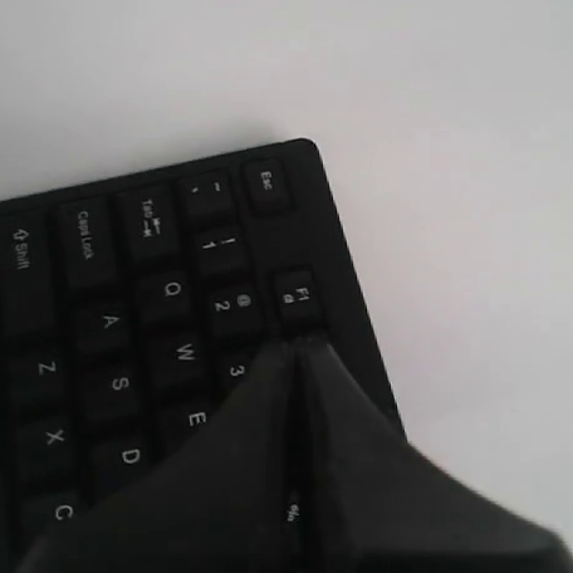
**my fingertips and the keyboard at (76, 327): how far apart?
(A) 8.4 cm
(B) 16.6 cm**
(A)

